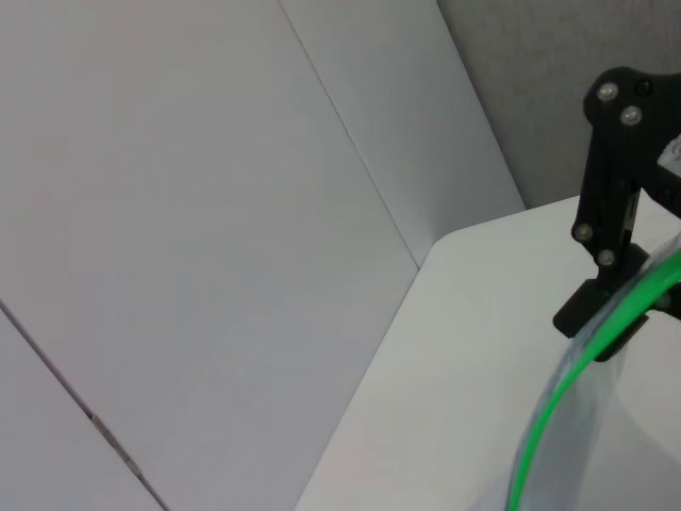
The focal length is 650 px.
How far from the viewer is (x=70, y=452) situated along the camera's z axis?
1.133 feet

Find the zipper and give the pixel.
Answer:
(550, 399)

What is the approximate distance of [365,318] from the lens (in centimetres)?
59.8

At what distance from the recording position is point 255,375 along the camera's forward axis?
0.468 m

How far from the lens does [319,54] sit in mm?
619

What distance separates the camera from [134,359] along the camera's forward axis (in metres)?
0.387

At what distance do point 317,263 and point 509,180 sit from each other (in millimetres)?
514

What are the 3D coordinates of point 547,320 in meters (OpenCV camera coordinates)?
(0.169, 0.050, 0.515)

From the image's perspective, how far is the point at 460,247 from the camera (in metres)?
0.707

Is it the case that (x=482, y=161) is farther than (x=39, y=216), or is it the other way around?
(x=482, y=161)

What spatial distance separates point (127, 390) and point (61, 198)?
116 millimetres

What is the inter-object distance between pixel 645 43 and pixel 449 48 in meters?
0.238

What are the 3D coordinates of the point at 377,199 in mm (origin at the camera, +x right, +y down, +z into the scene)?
(45, -60, 660)

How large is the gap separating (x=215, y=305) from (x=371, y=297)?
0.205 metres

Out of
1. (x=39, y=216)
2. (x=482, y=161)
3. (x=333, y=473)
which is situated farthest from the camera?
(x=482, y=161)

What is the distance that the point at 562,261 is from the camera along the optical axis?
57.8 cm

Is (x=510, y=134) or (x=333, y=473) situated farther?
(x=510, y=134)

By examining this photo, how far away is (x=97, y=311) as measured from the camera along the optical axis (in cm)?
37.2
